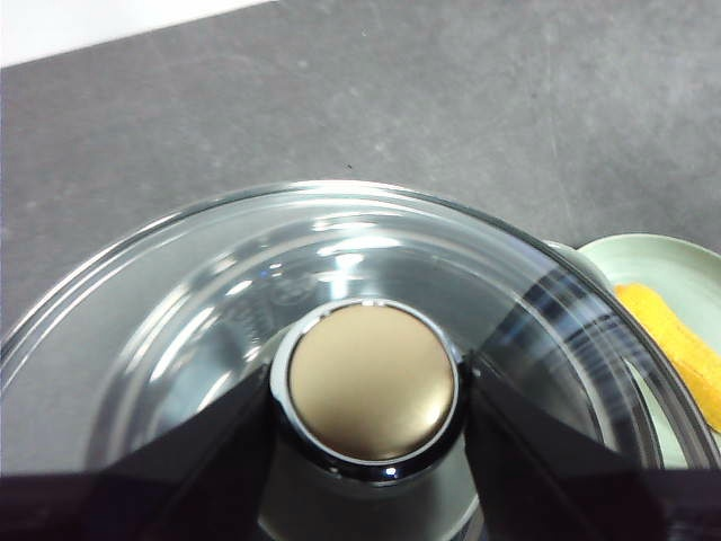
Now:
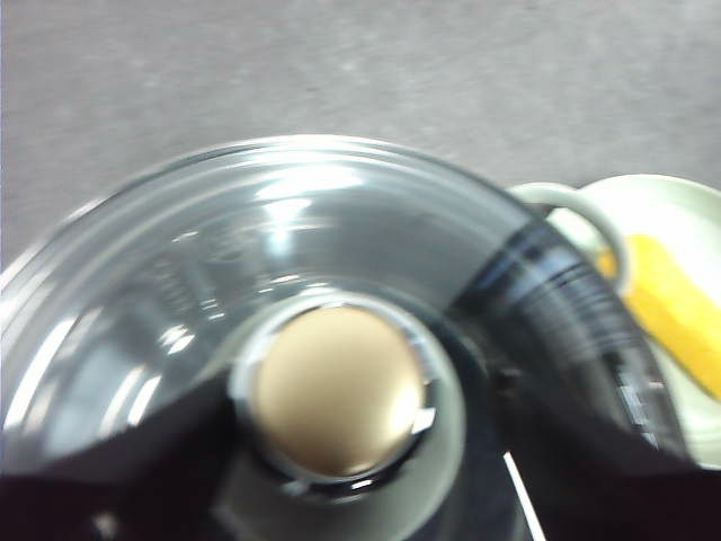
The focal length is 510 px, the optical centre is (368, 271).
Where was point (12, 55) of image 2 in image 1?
[102, 141]
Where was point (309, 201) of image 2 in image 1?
[358, 253]
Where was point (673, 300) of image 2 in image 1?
[666, 340]
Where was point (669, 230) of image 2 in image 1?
[663, 282]
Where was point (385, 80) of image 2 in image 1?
[411, 158]
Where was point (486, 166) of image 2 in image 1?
hidden
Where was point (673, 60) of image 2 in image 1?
[661, 136]
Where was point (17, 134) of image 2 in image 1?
[107, 205]
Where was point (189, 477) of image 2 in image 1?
on the gripper
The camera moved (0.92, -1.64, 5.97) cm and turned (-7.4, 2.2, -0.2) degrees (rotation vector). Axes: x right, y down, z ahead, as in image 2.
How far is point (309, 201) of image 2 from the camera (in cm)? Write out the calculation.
Same point in image 1: (358, 253)
Lens distortion: small
With the camera's turn undone = (358, 253) rotated by (7.4, -2.2, 0.2) degrees = (338, 186)
Parallax in x = 338 − 309 = 29 px
Pixels from centre = 338 − 368 = -30 px
Depth = (focal length × move right − pixels from centre × move ahead) / parallax = (510 × 0.92 − (-30) × 5.97) / 29 = (469.2 − (-179.1)) / 29 = 648.3 / 29 = 22.4 cm
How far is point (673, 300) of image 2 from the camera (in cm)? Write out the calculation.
Same point in image 1: (666, 340)
Lens distortion: small
With the camera's turn undone = (666, 340) rotated by (7.4, -2.2, 0.2) degrees = (638, 274)
Parallax in x = 638 − 673 = -35 px
Pixels from centre = 638 − 368 = 270 px
Depth = (focal length × move right − pixels from centre × move ahead) / parallax = (510 × 0.92 − 270 × 5.97) / (-35) = (469.2 − 1611.9) / (-35) = -1142.7 / (-35) = 32.6 cm
